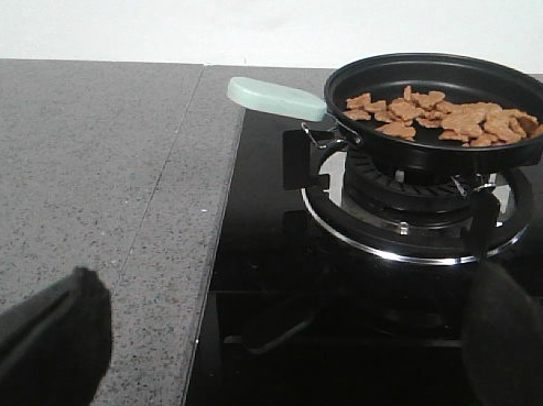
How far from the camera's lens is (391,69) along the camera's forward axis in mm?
452

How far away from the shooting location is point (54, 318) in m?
0.084

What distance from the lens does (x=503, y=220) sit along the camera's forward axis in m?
0.388

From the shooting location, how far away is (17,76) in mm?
627

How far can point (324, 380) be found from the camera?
290 millimetres

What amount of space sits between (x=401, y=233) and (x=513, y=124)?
0.107 metres

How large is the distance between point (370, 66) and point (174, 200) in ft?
0.640

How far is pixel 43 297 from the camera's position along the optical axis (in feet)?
0.288

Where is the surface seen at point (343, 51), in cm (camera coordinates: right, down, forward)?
(8.7, -18.4, 64.7)

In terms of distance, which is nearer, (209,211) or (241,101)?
(241,101)

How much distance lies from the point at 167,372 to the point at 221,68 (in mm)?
434

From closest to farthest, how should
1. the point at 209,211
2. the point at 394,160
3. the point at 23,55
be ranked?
the point at 394,160 < the point at 209,211 < the point at 23,55

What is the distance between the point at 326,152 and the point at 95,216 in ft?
0.623

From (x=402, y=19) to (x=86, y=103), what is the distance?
1.195 feet

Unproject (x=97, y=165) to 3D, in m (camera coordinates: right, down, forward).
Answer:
(-0.149, -0.032, 0.476)

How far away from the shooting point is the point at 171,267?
369mm

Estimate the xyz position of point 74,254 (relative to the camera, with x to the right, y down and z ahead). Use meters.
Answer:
(-0.135, 0.035, 0.382)

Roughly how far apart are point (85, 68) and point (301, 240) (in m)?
0.401

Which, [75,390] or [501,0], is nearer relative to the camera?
[75,390]

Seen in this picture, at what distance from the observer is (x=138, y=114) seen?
1.815 ft

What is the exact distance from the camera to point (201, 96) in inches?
23.22

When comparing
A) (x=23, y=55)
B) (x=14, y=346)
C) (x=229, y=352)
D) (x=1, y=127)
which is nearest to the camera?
(x=14, y=346)

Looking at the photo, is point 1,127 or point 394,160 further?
point 1,127
